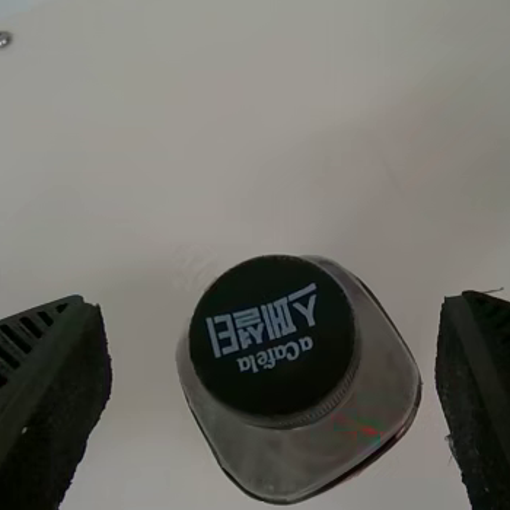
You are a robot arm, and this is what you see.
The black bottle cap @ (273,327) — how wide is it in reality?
38 millimetres
